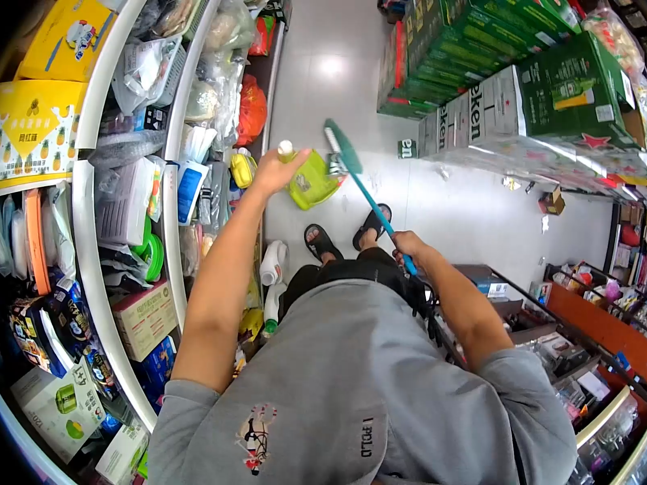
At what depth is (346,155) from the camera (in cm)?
123.6

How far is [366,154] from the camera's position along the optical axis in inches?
49.86

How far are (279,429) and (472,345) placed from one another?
306 millimetres

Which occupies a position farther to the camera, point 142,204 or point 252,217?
point 142,204

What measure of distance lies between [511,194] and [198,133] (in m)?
1.789

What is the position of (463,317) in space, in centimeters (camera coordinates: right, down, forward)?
(22.8, 12.4, 35.2)

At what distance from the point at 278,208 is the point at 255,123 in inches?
18.60

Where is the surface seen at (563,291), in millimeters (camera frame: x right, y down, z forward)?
(1956, 410, 1308)

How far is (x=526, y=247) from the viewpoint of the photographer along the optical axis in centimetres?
144.3

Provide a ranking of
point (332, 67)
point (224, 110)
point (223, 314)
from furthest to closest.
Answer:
point (332, 67) → point (224, 110) → point (223, 314)

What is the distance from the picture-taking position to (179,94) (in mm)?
451

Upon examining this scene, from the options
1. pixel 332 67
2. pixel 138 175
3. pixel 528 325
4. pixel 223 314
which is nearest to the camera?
pixel 223 314

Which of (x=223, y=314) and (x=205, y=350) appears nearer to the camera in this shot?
(x=205, y=350)

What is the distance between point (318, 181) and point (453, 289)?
3.260 feet

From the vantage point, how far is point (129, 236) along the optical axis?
1.335 feet

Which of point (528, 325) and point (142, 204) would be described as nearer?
point (142, 204)

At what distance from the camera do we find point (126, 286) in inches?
16.04

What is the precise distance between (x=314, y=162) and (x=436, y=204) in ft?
2.428

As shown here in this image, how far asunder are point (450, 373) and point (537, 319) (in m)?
1.185

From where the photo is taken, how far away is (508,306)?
3.407ft

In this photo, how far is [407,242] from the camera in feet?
1.798

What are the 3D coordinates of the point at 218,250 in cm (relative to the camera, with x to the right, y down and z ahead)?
(-15.4, 1.2, 34.4)

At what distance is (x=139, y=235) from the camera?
1.428ft
